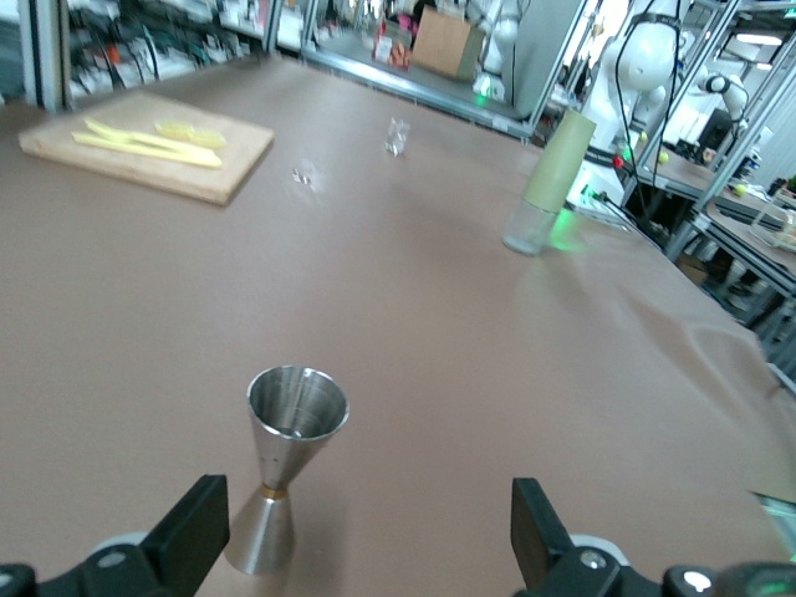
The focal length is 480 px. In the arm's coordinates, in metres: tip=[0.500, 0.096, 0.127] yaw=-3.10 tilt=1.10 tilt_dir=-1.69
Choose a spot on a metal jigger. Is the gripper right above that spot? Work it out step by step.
Metal jigger: at (296, 403)
Going straight down, the gripper lands: below the image
Offset right in the image ≈ -0.031 m
Offset up in the image ≈ 0.073 m
Image right, in the arm's axes = (cos(yaw), sin(yaw)) = (cos(-3.10), sin(-3.10)) = (-0.999, -0.042)
Image up, in the arm's axes = (-sin(yaw), cos(yaw)) = (0.042, -0.999)
Move = offset right * image right + offset up * image up = -0.031 * (-0.999, -0.042) + 0.073 * (0.042, -0.999) = (0.034, -0.072) m
Target = tip + move = (0.500, 0.096) + (0.034, -0.072) = (0.534, 0.024) m
Length of the move = sqrt(0.034^2 + (-0.072)^2) = 0.080 m
Lined up (within 0.02 m)? 0.080 >= 0.02, so no
